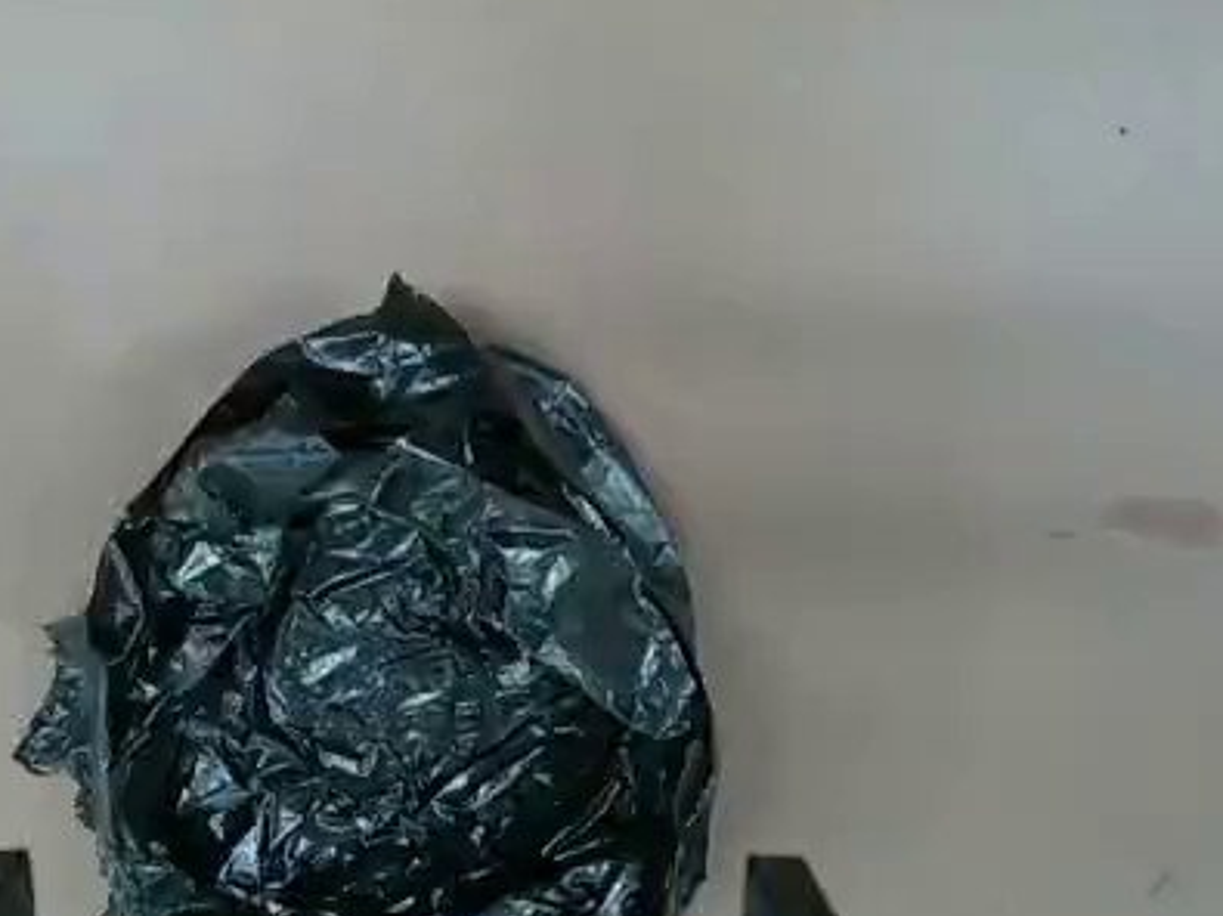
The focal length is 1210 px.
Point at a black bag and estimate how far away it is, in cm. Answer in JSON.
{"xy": [376, 713], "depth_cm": 60.4}
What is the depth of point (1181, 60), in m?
0.543
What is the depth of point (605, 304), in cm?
56.8
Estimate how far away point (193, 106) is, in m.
0.545
